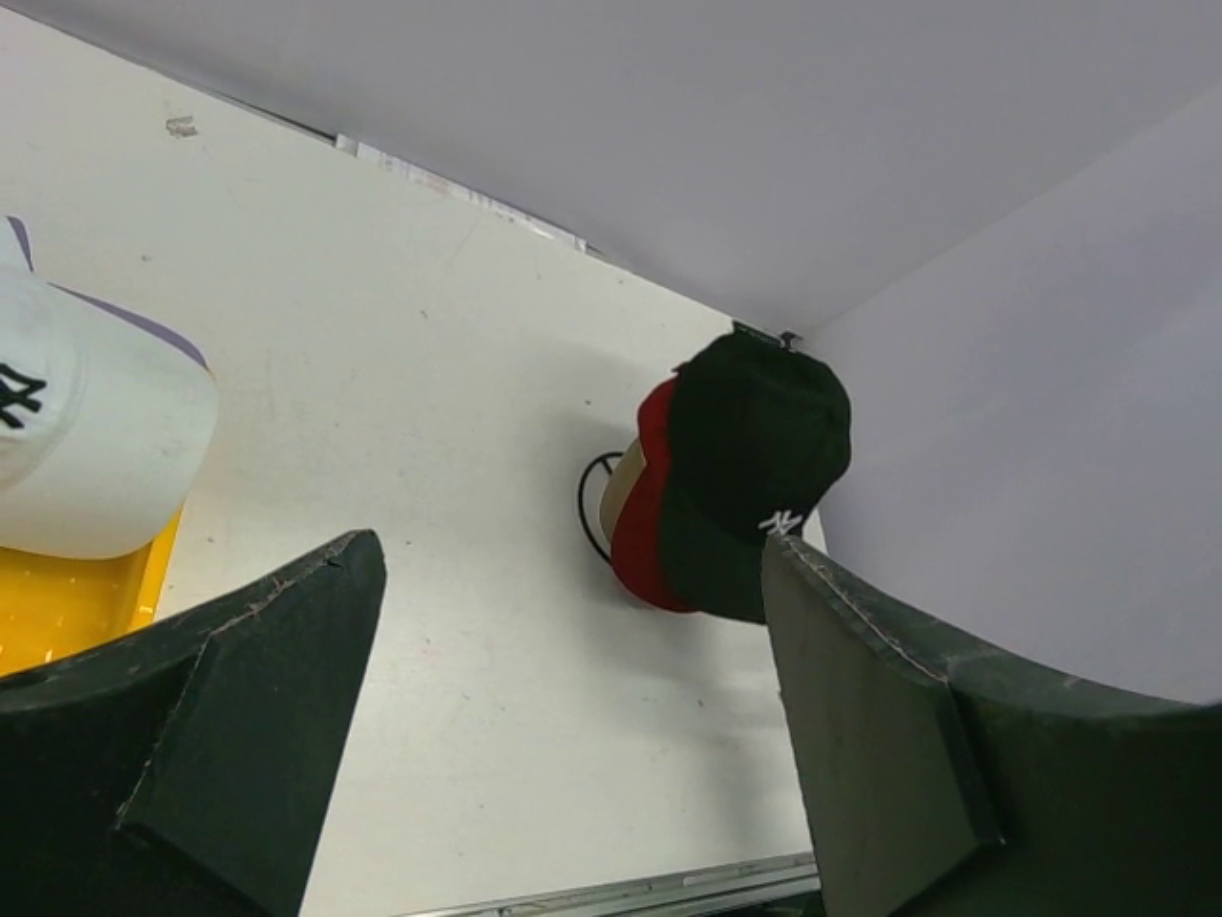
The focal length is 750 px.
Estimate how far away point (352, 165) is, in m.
0.777
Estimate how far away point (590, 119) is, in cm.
79.8
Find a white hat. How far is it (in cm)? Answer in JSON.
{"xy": [107, 400], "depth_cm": 46.2}
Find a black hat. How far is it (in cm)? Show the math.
Location: (757, 428)
Opposite edges: (679, 594), (794, 353)
Apparent size = √((794 - 679)² + (594 - 353)²) = 267 px
Actual size ≈ 24.3 cm
Depth = focal length × actual size / apparent size = 750 × 24.3 / 267 = 68.3 cm
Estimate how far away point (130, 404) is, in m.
0.468
